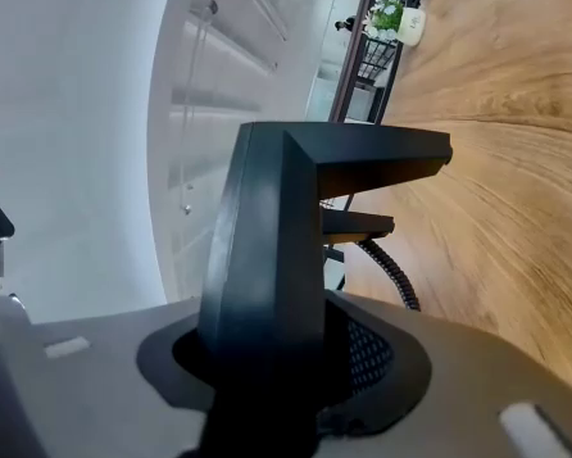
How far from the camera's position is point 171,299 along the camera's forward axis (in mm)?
2231

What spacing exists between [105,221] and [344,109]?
246.5cm

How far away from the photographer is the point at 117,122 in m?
1.103

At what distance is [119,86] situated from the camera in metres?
0.950

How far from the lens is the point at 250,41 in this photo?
3.372m

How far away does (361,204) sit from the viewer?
78.6 centimetres

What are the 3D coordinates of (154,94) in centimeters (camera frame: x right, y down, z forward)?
(-93.7, -91.1, 98.6)

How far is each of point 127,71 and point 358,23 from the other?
1.597m

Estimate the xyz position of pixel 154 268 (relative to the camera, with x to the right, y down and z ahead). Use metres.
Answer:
(-1.397, 0.467, 1.852)

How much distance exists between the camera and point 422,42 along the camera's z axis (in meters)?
0.353

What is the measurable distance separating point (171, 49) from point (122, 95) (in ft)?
1.740

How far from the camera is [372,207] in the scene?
63.4 centimetres

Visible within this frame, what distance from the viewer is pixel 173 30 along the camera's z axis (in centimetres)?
79.1

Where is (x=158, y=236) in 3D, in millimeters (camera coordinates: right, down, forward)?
(-1218, 107, 1667)

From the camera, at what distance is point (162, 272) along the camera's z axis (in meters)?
1.896
